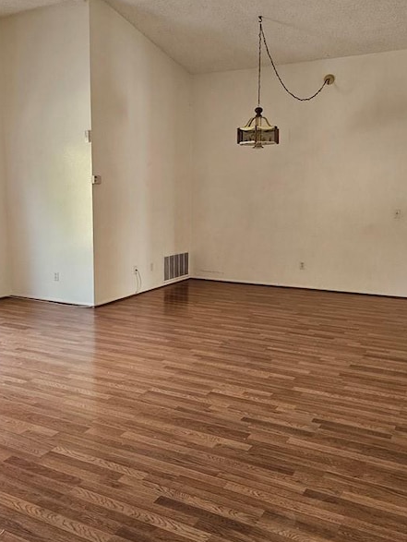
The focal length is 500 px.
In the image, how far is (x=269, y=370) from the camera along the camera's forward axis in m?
3.90

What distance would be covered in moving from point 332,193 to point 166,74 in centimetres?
291

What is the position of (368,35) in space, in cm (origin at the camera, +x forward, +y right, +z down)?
(612, 201, -287)

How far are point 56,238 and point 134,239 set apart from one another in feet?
3.41

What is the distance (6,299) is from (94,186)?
194cm

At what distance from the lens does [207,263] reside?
8.01m

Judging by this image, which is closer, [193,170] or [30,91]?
[30,91]

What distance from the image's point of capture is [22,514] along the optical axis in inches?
83.1

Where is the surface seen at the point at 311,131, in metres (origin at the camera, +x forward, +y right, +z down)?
(7.05, 1.51, -1.96)

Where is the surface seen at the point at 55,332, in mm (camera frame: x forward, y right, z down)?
(4844, -1446, 603)

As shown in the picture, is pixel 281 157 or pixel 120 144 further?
pixel 281 157

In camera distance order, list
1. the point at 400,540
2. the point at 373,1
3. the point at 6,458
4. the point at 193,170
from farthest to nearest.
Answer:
the point at 193,170, the point at 373,1, the point at 6,458, the point at 400,540

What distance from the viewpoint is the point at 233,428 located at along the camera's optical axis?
2940mm

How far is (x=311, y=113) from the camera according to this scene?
23.0ft

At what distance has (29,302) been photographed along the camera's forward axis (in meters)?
6.19

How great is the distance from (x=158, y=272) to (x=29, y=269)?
1.82 m

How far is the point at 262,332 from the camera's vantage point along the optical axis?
495cm

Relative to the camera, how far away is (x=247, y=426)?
2980mm

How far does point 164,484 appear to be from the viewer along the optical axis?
2.37 m

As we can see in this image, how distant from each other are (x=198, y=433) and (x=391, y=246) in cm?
485

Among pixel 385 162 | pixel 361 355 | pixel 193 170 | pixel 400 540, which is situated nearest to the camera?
pixel 400 540

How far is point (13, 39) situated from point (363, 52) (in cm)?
447
